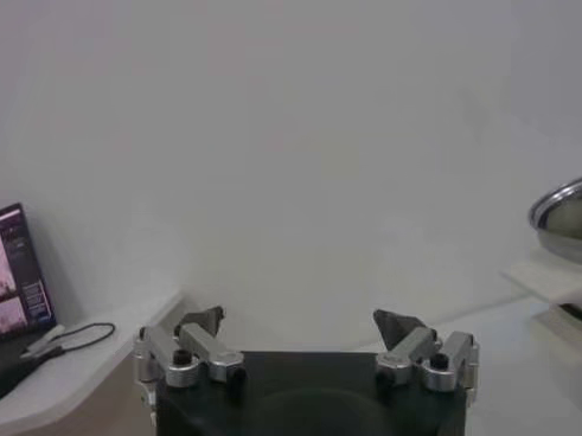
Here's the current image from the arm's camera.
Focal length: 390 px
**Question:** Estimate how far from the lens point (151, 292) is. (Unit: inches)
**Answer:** About 29.1 in

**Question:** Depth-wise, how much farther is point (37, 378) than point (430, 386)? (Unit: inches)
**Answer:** About 14.3 in

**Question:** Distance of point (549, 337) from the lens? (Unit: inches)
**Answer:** About 13.7 in

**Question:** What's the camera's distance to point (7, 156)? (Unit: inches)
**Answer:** About 28.8 in

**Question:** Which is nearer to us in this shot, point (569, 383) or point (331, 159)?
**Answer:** Point (569, 383)

